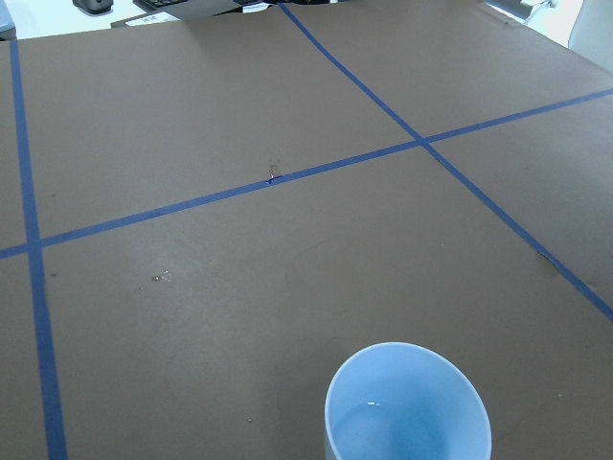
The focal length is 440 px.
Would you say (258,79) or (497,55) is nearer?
(258,79)

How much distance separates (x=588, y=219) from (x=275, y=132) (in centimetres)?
34.1

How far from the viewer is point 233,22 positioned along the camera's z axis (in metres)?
0.704

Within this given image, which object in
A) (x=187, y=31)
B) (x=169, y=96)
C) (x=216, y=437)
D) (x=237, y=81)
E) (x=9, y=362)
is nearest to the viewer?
(x=216, y=437)

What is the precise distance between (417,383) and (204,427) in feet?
0.438

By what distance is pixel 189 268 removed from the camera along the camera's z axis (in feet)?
1.181

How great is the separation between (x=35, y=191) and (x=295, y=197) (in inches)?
9.45

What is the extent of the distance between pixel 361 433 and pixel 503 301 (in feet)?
0.557

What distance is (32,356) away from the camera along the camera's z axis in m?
0.297

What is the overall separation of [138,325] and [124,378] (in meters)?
0.040

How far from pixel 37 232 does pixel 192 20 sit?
0.467m

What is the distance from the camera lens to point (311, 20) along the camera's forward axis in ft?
2.420

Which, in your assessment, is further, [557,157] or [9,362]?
[557,157]

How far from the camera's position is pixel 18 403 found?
0.903ft

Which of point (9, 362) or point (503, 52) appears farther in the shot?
point (503, 52)

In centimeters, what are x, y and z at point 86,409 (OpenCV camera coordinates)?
(-13.8, 11.4, 27.6)

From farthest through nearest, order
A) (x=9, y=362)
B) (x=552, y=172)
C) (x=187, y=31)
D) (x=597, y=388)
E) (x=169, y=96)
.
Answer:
1. (x=187, y=31)
2. (x=169, y=96)
3. (x=552, y=172)
4. (x=597, y=388)
5. (x=9, y=362)

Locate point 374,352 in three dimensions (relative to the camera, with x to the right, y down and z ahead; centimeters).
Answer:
(3.7, 6.7, 24.0)

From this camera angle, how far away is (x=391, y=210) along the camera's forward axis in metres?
0.430

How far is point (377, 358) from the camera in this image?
0.246 metres

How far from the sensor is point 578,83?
2.164 ft

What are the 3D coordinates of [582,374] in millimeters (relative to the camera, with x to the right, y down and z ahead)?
(203, 108, 324)

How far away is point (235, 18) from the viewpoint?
2.355ft
